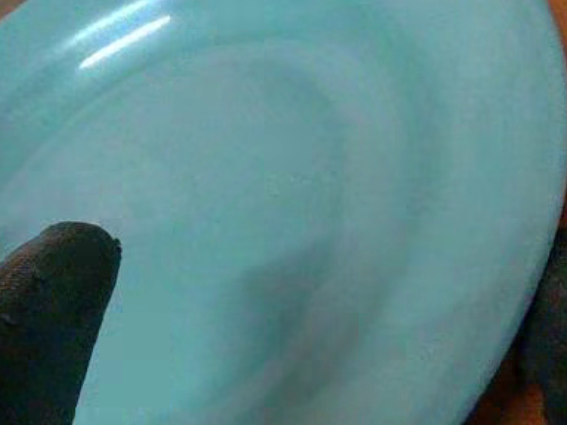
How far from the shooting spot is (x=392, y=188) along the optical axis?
125 millimetres

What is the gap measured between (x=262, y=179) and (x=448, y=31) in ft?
0.184

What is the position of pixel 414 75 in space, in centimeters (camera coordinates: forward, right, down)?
(13.3, 2.9, -3.1)

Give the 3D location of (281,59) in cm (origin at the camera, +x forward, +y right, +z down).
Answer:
(17.2, -0.1, -4.5)

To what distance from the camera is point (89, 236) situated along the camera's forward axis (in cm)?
9.5

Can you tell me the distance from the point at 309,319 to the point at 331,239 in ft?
0.061

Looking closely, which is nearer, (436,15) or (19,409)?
(19,409)

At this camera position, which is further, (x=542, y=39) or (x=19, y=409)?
(x=542, y=39)

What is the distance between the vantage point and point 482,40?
11.6 cm

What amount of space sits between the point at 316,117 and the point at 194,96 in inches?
1.91

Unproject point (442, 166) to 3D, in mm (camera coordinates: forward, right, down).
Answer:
(114, 30, -9)

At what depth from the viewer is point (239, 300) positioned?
5.17 inches

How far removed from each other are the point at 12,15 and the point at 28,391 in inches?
7.50

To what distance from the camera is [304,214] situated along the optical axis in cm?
13.7

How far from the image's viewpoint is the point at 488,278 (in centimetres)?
8.9

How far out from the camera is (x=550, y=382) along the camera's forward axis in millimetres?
83

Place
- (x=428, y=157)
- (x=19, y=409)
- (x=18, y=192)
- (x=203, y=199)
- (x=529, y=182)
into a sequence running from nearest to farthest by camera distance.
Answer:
(x=19, y=409) → (x=529, y=182) → (x=428, y=157) → (x=203, y=199) → (x=18, y=192)

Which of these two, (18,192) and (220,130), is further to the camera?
(18,192)

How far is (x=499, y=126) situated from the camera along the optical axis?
105 millimetres

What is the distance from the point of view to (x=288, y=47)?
17.3 cm

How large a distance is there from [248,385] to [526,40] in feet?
0.274

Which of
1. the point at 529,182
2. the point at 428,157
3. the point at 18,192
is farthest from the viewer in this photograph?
the point at 18,192

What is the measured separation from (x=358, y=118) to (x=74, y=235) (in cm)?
7.7
